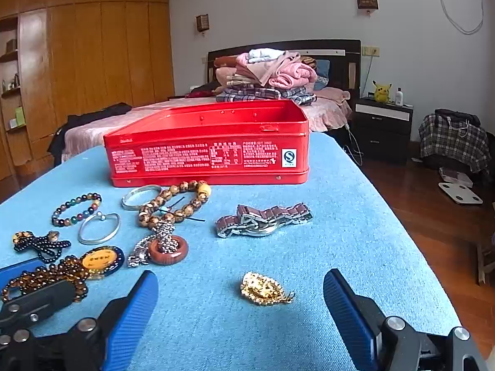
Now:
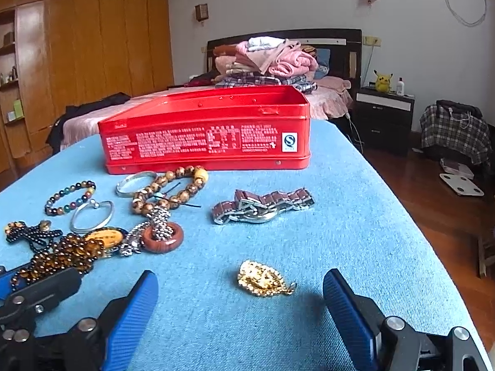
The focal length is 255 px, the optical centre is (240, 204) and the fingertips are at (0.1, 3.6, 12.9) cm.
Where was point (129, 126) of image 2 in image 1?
[134, 141]
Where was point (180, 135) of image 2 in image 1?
[184, 150]
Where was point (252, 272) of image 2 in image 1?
[253, 283]
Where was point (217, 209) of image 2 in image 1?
[221, 223]
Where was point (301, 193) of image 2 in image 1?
[299, 208]
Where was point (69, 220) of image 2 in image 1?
[77, 231]
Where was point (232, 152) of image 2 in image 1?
[234, 167]
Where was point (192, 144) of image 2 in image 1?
[195, 160]
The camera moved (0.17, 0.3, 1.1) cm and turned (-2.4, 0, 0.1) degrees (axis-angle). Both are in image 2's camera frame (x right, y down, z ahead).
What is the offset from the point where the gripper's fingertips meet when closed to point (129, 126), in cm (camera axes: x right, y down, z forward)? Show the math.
Same point in image 1: (134, 141)
Lens distortion: too large to triangulate
Estimated depth ≈ 25.3 cm
Right of the camera ≈ -12.3 cm
Down from the camera ≈ -8.7 cm
From the fingertips = (right, down, depth) − fingertips = (-12.3, -8.7, 25.3) − (0.1, 3.6, 12.9) = (-12.4, -12.3, 12.4) cm
If I closed now, would that point be between the fingertips? no
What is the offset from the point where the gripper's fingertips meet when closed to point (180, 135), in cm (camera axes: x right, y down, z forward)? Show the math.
Same point in image 1: (184, 150)
Lens distortion: small
With the camera's turn undone = (184, 150) rotated by (2.4, 0, -0.1) degrees = (183, 139)
Shift in y = 139 − 135 = 4 px, too small to triangulate
Estimated depth ≈ 25.4 cm
Right of the camera ≈ -6.3 cm
Down from the camera ≈ -7.3 cm
From the fingertips = (right, down, depth) − fingertips = (-6.3, -7.3, 25.4) − (0.1, 3.6, 12.9) = (-6.4, -10.9, 12.5) cm
If I closed now, would that point be between the fingertips? no
